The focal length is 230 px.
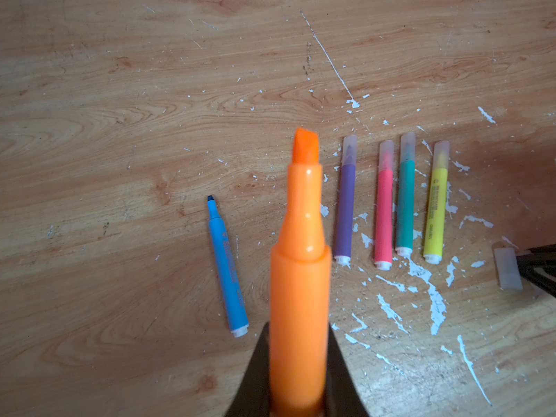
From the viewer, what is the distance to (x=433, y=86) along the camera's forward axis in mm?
299

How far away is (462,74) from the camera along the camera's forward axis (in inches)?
12.04

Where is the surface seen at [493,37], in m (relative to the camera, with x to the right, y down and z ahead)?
(0.332, -0.246, 0.331)

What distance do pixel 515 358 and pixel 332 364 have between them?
243 mm

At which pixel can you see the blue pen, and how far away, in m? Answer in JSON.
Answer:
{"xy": [227, 267], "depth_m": 0.213}

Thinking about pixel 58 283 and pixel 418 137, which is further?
pixel 418 137

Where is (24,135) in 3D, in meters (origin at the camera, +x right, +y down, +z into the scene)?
(-0.274, -0.074, 0.269)

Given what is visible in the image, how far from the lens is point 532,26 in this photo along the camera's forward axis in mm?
340

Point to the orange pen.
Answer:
[301,253]

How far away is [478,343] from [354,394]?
22.1cm

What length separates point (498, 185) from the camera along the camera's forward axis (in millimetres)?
253

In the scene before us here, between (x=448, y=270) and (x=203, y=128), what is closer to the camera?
(x=448, y=270)

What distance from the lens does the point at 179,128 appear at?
27.4cm

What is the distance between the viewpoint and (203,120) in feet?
0.913

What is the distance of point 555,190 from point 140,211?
0.460 m

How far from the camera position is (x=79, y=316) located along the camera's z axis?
214 millimetres

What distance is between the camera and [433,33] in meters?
0.331

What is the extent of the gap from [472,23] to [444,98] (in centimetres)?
16.5
